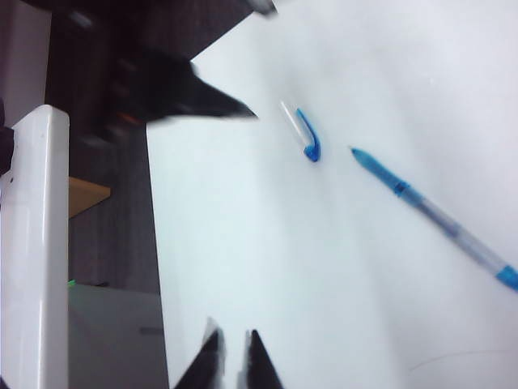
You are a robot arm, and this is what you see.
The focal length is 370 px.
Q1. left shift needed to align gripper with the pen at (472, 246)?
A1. no

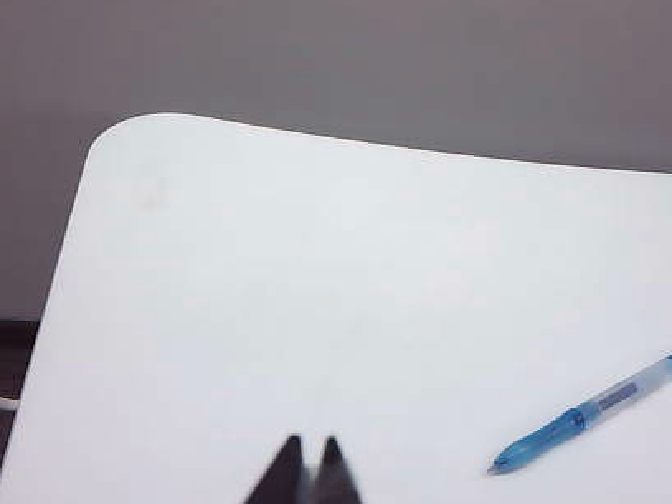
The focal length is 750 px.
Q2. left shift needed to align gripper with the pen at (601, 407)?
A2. no

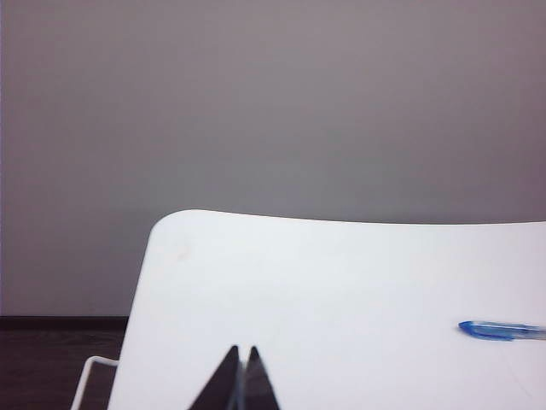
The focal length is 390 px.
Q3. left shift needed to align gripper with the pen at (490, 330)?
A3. no

